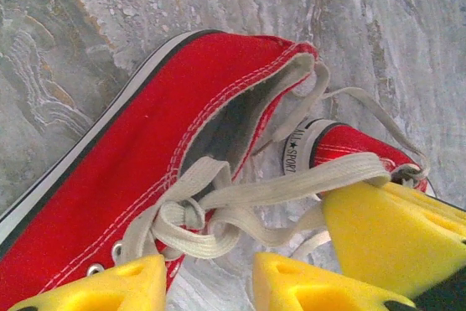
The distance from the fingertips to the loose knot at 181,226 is 1.0 inches.
